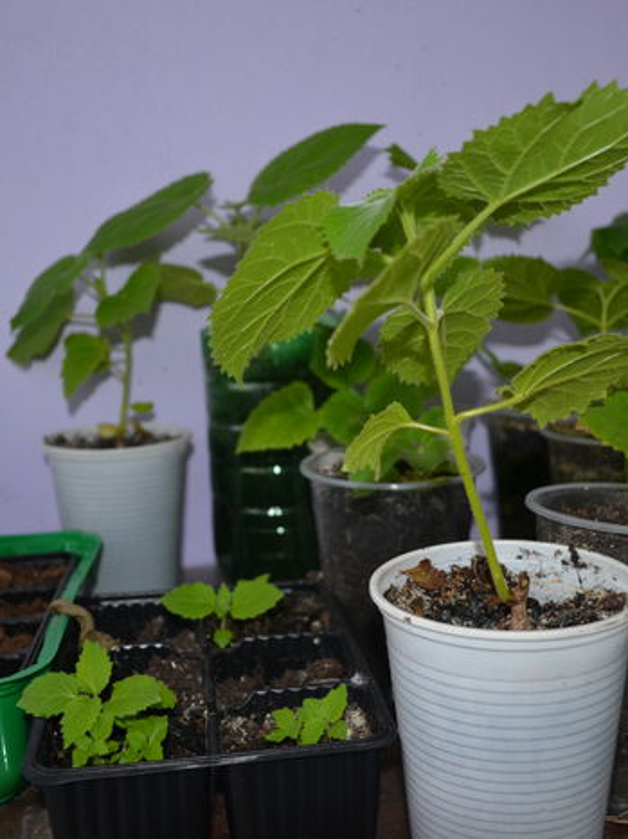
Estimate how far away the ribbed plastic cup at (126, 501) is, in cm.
51.2
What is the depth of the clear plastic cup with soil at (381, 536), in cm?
43.1
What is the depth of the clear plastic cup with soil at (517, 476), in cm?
54.4
